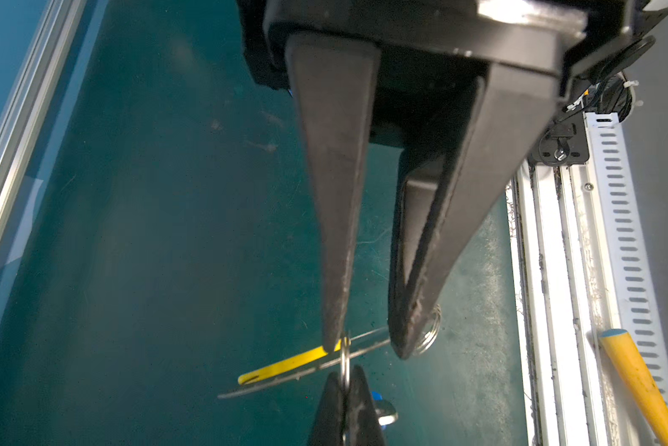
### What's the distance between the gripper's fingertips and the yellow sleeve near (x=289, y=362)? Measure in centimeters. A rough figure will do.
29 centimeters

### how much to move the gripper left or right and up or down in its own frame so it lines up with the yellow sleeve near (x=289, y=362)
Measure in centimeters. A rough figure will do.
7 centimeters to the left / 22 centimeters down

